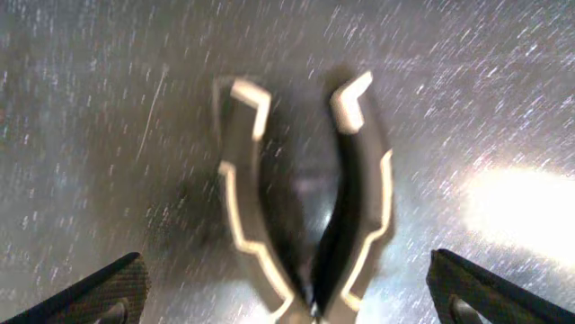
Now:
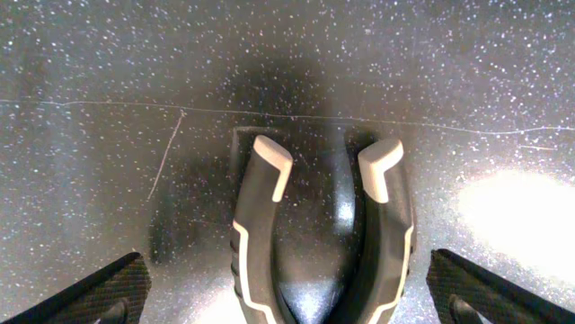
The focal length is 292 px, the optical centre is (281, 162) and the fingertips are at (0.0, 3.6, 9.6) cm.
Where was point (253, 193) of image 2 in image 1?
[237, 134]
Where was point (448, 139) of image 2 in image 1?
[414, 75]
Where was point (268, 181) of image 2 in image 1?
[248, 118]
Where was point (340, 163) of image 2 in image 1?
[317, 107]
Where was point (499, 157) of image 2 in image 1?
[464, 87]
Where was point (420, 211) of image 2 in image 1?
[396, 150]
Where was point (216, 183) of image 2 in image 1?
[201, 136]
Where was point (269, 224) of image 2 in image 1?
[254, 162]
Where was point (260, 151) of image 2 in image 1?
[239, 89]
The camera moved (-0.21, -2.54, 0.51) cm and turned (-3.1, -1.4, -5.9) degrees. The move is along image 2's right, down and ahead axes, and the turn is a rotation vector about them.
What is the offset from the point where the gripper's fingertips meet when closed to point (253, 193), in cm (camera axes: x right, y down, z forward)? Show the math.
Same point in image 1: (237, 134)
Lens distortion: small
With the camera's turn undone = (237, 134) rotated by (3.1, 1.4, 5.9) degrees = (248, 114)
Shift in y = 114 − 193 = -79 px
Pixels from centre = 114 − 162 = -48 px
Depth = (focal length × move down − pixels from centre × move ahead) / shift = (292 × (-2.54) − (-48) × 0.51) / (-79) = (-741.68 − (-24.48)) / (-79) = -717.2 / (-79) = 9.1 cm
Right of the camera = (x − centre x) × depth / focal length = (253 − 281) × 9.1 / 292 = -0.9 cm
Down from the camera = (y − centre y) × depth / focal length = (193 − 162) × 9.1 / 292 = 1.0 cm
From the fingertips = (right, down, depth) − fingertips = (-0.9, 1.0, 9.1) − (0.0, 3.6, 9.6) = (-0.9, -2.6, -0.5) cm
Would the fingertips close on that exact spot? no
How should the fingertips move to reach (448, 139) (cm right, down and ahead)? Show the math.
Same point in image 1: (414, 75)
Lens distortion: small
With the camera's turn undone = (414, 75) rotated by (3.1, 1.4, 5.9) degrees = (434, 71)
Shift in y = 71 − 139 = -68 px
Pixels from centre = 71 − 162 = -91 px
Depth = (focal length × move down − pixels from centre × move ahead) / shift = (292 × (-2.54) − (-91) × 0.51) / (-68) = (-741.68 − (-46.41)) / (-68) = -695.27 / (-68) = 10.2 cm
Right of the camera = (x − centre x) × depth / focal length = (448 − 281) × 10.2 / 292 = 5.8 cm
Down from the camera = (y − centre y) × depth / focal length = (139 − 162) × 10.2 / 292 = -0.8 cm
From the fingertips = (right, down, depth) − fingertips = (5.8, -0.8, 10.2) − (0.0, 3.6, 9.6) = (5.8, -4.4, 0.6) cm
Would the fingertips close on that exact spot? no
